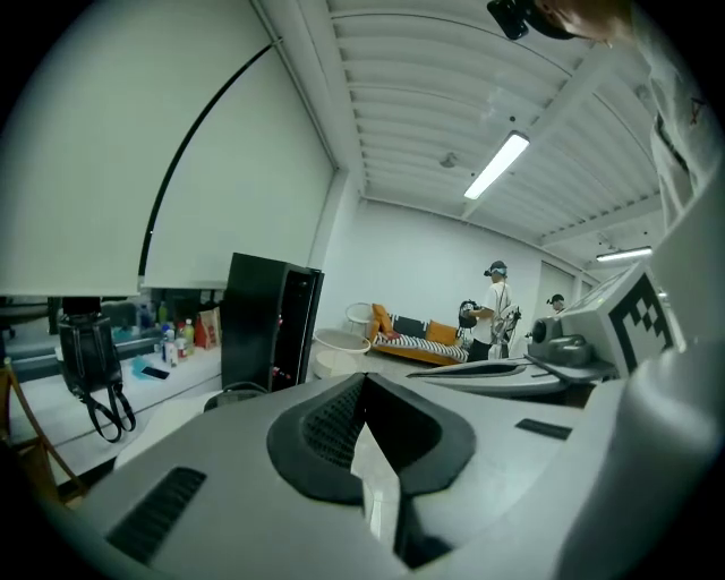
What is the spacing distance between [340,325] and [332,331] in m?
1.114

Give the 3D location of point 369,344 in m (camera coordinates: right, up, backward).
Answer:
(0.069, -0.575, -1.676)

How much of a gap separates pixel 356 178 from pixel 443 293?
7.997ft

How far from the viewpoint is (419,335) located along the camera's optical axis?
279.2cm

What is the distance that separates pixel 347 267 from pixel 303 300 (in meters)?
2.006

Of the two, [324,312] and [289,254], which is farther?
[324,312]

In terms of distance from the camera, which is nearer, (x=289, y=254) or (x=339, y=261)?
(x=289, y=254)

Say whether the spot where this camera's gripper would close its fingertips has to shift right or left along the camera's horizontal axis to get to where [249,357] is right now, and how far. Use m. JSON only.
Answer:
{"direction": "left", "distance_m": 0.595}

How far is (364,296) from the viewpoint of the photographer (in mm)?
2997

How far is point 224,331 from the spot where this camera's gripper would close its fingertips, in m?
1.026

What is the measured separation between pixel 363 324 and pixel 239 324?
2191 millimetres

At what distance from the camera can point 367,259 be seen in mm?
3012

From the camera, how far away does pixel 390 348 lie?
2.334 metres

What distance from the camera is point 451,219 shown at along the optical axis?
9.442ft

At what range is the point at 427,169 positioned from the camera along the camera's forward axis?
2098mm

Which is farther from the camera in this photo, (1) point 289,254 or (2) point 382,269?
(2) point 382,269

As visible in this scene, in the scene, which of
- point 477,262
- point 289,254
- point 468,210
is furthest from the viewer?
point 477,262

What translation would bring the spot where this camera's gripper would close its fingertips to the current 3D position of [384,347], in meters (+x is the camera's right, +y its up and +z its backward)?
(0.298, -0.787, -2.232)

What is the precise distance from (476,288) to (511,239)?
133.0 centimetres

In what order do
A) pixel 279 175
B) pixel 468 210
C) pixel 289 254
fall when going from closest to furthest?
pixel 279 175 → pixel 289 254 → pixel 468 210

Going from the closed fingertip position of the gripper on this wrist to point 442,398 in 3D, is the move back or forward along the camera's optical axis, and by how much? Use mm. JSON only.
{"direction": "back", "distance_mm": 44}

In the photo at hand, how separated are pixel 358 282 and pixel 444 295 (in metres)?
1.545

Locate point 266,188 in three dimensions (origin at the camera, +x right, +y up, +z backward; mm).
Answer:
(-750, 780, -1116)

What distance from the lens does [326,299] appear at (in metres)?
2.526

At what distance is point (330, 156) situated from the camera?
1.856 metres

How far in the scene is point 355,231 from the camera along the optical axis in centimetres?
305.7

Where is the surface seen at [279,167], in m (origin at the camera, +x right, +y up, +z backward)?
(-0.691, 1.003, -1.151)
